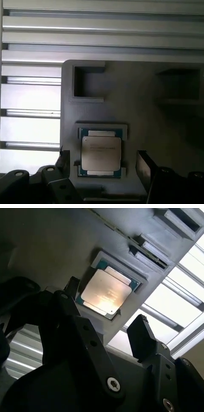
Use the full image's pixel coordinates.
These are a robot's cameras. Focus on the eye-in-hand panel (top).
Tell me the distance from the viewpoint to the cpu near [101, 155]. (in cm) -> 17.9 centimetres or so.
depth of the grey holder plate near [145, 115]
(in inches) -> The depth is 7.7 inches.
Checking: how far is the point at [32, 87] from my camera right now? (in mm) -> 194 millimetres, roughly.
